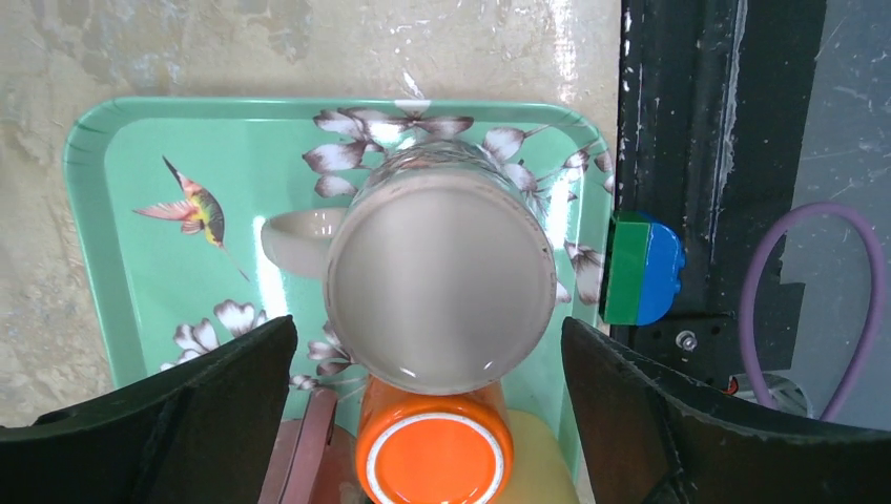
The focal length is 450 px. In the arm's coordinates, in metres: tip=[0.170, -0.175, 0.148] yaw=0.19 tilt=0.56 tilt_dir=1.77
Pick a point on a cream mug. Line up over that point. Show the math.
Cream mug: pixel (441, 263)
Spot straight below the gripper: (428, 330)
Gap right in the picture: about 0.005 m
Gap up in the picture: about 0.024 m
Picture right, in the arm's axes = (cos(yaw), sin(yaw)) = (cos(0.19), sin(0.19)) = (0.982, 0.189)
Picture up, in the arm's axes = (-sin(yaw), cos(yaw)) = (-0.189, 0.982)
Move = gap right * picture right + gap up * picture up = 0.005 * (0.982, 0.189) + 0.024 * (-0.189, 0.982) = (0.000, 0.025) m
Goal = tip + move = (0.170, -0.175) + (0.000, 0.025) = (0.170, -0.150) m
Distance to move = sqrt(0.000^2 + 0.025^2) = 0.025 m
Lined up before the move (within 0.02 m)? 0.025 >= 0.02, so no
